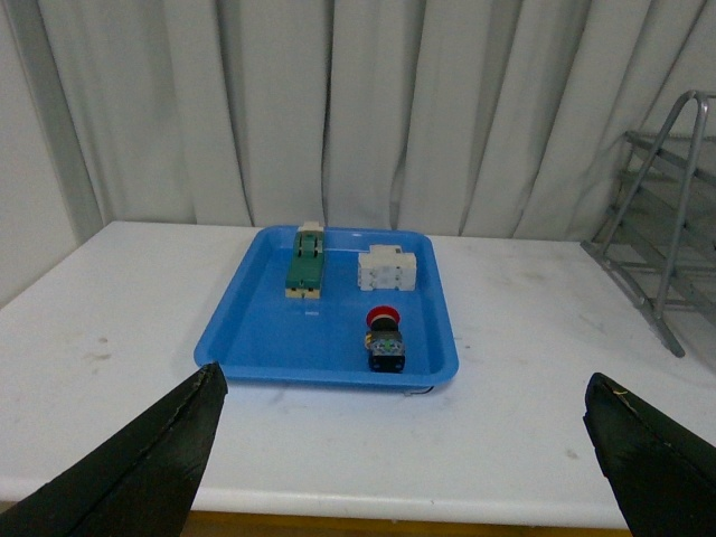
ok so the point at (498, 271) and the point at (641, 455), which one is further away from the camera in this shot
The point at (498, 271)
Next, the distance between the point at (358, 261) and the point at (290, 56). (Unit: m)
Around 0.284 m
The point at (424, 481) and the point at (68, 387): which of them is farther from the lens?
The point at (68, 387)
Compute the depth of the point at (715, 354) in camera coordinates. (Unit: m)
Around 0.512 m
